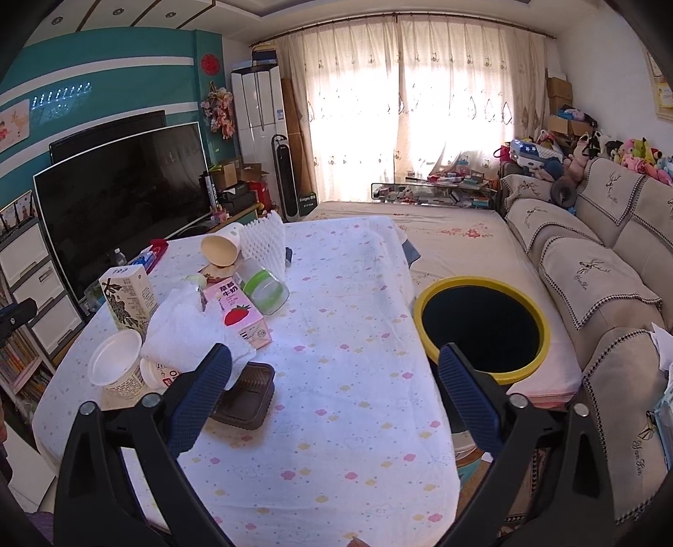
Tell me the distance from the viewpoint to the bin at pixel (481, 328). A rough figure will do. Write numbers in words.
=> four hundred forty-five millimetres
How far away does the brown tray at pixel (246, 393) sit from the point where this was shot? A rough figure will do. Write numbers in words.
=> two hundred six millimetres
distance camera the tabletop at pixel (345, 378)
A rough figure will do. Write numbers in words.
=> two hundred forty-three millimetres
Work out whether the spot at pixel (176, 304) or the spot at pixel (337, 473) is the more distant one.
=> the spot at pixel (176, 304)
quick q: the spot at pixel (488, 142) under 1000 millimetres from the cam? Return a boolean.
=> false
